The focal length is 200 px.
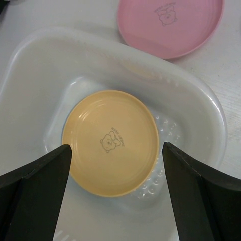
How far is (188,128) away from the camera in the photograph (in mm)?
367

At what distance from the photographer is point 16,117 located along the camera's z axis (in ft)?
1.210

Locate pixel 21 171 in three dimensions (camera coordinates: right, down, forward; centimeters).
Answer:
(-4.6, 2.4, 9.2)

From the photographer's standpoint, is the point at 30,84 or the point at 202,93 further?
the point at 30,84

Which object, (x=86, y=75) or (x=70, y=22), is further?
(x=70, y=22)

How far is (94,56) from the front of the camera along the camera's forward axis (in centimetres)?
29.9

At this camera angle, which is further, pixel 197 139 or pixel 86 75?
pixel 86 75

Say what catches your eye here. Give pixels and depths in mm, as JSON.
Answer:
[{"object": "plastic bin", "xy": [22, 95], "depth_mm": 359}, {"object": "pink plate", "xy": [170, 22], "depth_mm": 391}]

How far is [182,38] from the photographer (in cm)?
38.1

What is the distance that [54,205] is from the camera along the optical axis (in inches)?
4.41

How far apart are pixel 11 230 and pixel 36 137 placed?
0.384 metres

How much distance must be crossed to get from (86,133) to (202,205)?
34.7 centimetres

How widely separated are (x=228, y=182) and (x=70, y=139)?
0.362 meters

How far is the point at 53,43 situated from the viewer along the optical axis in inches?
12.23

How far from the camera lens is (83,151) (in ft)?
1.319

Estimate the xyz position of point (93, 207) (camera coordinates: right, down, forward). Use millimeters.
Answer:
(-55, 179, 405)

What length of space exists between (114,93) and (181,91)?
155mm

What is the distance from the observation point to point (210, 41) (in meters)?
0.371
